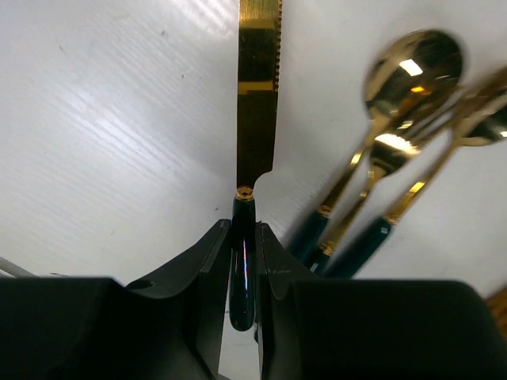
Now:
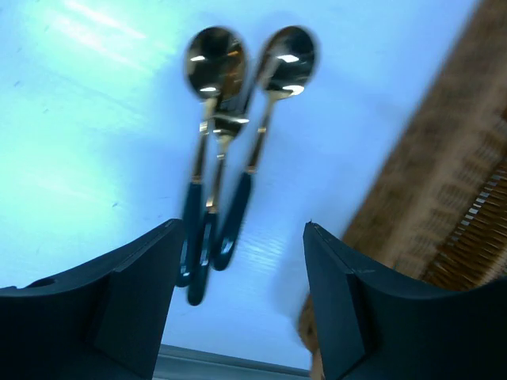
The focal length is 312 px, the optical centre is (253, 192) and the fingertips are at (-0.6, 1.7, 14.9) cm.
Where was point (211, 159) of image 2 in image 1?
[351, 193]
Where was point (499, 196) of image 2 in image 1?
out of view
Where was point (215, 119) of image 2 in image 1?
[376, 144]
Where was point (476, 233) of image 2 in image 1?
out of view
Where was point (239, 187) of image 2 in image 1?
[367, 234]
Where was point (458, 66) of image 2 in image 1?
out of view
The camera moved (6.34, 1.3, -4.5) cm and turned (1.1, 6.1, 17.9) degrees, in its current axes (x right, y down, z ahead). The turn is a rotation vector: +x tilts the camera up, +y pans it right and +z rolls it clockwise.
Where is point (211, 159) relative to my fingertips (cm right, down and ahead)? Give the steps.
In image 1: (351, 193)
Lens distortion: small
Corrected for the turn = (351, 193) rotated by (-1.1, -6.1, -17.9) degrees = (313, 175)
Shift in x = 313 - 211 = 102 px
Pixels from centre = 313 - 253 = 60 px
Depth = (focal length * move right - pixels from centre * move ahead) / shift = (312 * 6.34 - 60 * (-4.5)) / 102 = (1978.08 - (-270)) / 102 = 2248.08 / 102 = 22.0 cm
Right of the camera = (x - centre x) * depth / focal length = (211 - 253) * 22.0 / 312 = -3.0 cm
Down from the camera = (y - centre y) * depth / focal length = (159 - 192) * 22.0 / 312 = -2.3 cm
Offset = (right, down, depth) - fingertips = (-3.0, -2.3, 22.0) - (-0.6, 1.7, 14.9) = (-2.4, -4.0, 7.1) cm
Is that point where the fingertips would close? no
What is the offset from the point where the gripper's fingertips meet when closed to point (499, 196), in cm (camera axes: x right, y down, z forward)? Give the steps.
In image 1: out of view, so can't triangulate
Depth by eye: about 25.9 cm
Right of the camera: about 20.7 cm
Down from the camera: about 0.3 cm
Offset = (right, down, depth) - fingertips = (20.7, 0.3, 25.9) - (-0.6, 1.7, 14.9) = (21.3, -1.4, 11.0) cm
Is that point where the fingertips would close? no
